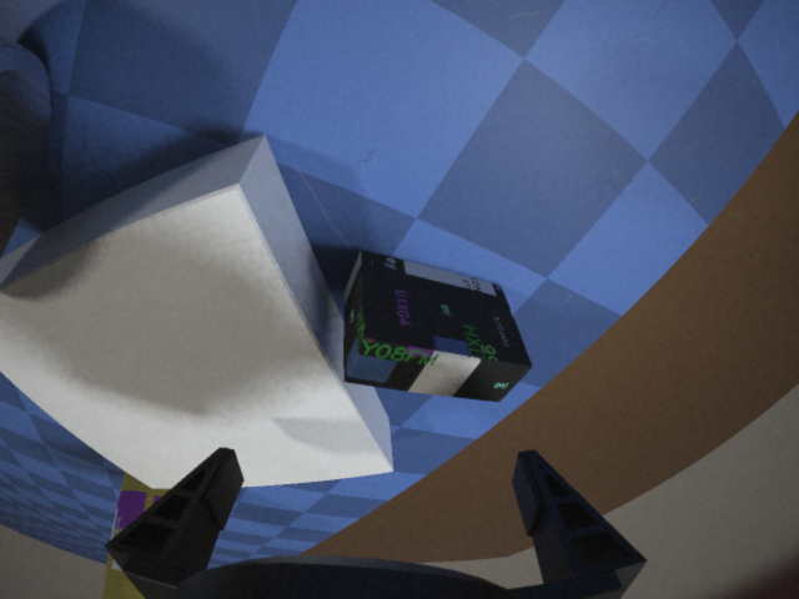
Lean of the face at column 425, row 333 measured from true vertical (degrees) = 0 degrees
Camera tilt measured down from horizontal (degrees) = 46 degrees
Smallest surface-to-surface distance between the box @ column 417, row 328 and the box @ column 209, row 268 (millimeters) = 5 millimeters
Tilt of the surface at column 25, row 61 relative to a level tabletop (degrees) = 73 degrees
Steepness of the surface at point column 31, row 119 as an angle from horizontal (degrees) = 90 degrees
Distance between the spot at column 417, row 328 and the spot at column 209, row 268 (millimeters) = 59 millimeters
